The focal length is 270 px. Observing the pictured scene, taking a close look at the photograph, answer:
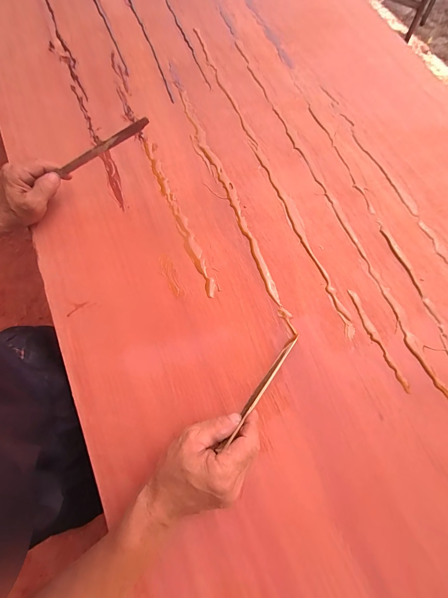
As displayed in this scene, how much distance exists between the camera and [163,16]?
1.834ft

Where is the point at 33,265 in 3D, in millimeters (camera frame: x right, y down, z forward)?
(-1013, -177, 1437)

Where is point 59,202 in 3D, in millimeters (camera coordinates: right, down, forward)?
(-273, -161, 449)

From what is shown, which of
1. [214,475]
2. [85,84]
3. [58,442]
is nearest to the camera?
[214,475]

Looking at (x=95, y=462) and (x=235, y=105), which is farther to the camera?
(x=235, y=105)

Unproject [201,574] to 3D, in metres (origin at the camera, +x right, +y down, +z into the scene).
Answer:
(-0.026, 0.317, 0.313)

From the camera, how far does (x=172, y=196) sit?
1.461ft

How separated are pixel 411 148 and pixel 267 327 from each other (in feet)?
1.275

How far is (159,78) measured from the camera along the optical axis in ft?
1.690

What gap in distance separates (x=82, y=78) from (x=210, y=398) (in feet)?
2.071

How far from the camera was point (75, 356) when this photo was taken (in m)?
0.383

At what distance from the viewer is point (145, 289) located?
0.407 meters

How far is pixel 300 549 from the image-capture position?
309mm

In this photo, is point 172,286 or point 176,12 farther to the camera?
point 176,12

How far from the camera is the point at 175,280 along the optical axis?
16.09 inches

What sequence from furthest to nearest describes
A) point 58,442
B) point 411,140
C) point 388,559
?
point 411,140 > point 58,442 > point 388,559

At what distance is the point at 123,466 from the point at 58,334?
0.202 meters

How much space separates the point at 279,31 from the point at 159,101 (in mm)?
292

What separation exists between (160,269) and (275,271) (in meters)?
0.175

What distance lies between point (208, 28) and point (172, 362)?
66.1 centimetres

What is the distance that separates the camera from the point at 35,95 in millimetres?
524

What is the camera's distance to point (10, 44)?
21.69 inches
